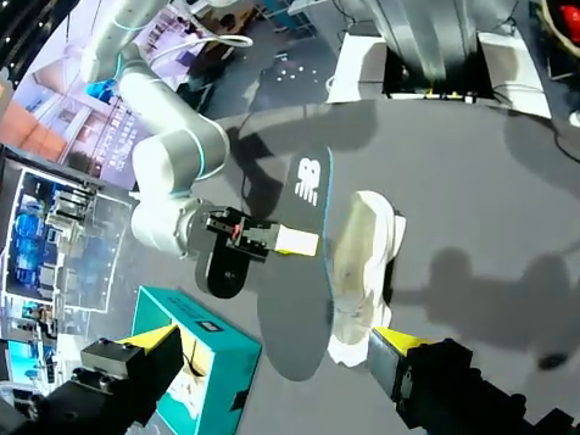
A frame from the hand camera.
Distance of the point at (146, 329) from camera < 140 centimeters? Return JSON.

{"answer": true}

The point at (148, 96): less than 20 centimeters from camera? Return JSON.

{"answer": false}

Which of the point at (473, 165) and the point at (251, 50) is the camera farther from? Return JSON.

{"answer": "point at (251, 50)"}

